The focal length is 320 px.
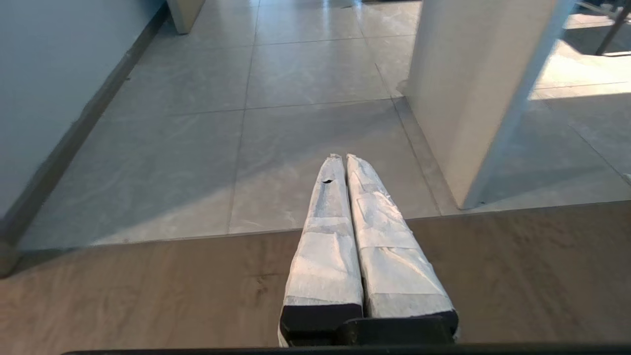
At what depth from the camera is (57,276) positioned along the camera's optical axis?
842mm

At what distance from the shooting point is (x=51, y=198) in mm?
1034

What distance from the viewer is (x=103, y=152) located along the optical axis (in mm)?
1182

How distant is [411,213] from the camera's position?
936 millimetres

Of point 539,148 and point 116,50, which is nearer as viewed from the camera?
point 539,148

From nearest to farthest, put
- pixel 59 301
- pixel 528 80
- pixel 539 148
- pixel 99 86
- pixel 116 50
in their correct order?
pixel 528 80 → pixel 59 301 → pixel 539 148 → pixel 99 86 → pixel 116 50

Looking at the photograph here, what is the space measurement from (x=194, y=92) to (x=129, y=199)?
0.635 metres

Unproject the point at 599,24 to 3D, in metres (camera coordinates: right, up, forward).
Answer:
(1.602, 0.896, 1.789)

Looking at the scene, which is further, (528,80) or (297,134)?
(297,134)

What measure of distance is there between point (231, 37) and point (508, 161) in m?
1.593

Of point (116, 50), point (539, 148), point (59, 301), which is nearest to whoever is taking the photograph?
point (59, 301)

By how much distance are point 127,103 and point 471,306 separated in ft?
4.928

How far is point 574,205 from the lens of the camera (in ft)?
3.063

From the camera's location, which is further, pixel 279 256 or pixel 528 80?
pixel 279 256

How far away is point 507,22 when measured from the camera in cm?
64.5

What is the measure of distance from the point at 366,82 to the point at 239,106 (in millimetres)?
574

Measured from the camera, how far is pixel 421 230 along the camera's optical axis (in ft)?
2.943

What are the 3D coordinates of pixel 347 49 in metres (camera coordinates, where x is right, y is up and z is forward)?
(0.175, 0.713, 1.696)

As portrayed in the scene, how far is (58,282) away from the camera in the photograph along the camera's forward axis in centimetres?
83.0

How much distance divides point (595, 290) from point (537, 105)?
798 millimetres

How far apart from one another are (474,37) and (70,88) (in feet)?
4.516

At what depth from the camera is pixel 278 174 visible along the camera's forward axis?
1.063 m

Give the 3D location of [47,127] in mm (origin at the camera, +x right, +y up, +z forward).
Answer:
(-906, 191, 1081)
